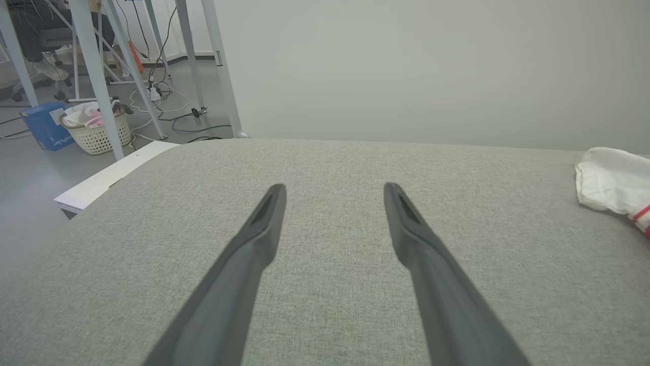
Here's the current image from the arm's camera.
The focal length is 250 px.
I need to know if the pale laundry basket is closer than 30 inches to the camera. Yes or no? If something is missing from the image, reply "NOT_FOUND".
no

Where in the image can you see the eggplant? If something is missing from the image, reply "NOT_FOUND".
NOT_FOUND

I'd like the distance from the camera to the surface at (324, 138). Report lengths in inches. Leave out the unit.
25.9

